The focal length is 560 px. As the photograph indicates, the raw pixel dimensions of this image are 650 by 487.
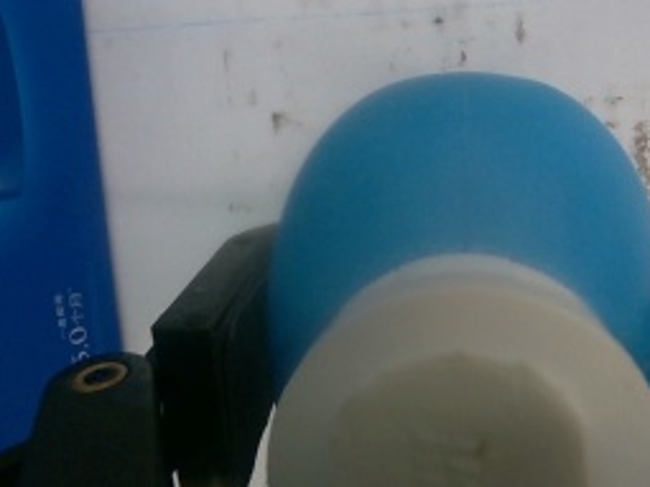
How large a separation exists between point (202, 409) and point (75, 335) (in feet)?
0.603

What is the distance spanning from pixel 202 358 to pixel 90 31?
213 mm

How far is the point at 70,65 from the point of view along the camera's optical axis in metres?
0.232

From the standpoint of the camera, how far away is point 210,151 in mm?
242

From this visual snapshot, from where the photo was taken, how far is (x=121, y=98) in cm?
24.5

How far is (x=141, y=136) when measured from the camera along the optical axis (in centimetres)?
24.7

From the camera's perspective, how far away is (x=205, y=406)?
75mm

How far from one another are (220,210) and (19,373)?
0.093 metres

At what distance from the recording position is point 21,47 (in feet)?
0.682

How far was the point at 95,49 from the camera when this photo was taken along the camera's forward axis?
24.3cm

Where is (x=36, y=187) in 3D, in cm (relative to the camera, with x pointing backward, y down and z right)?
(-21.7, -2.1, -10.4)

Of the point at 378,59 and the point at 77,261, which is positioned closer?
the point at 378,59

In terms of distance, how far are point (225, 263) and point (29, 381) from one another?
0.519 feet

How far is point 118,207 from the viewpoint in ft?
0.840

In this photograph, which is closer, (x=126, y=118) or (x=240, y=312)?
(x=240, y=312)

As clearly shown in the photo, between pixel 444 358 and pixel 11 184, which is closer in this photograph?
pixel 444 358

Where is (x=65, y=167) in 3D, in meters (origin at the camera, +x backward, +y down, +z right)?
(-0.230, -0.030, -0.100)

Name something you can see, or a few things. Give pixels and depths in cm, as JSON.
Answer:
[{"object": "white-covered worktop", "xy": [523, 21], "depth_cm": 20.2}]
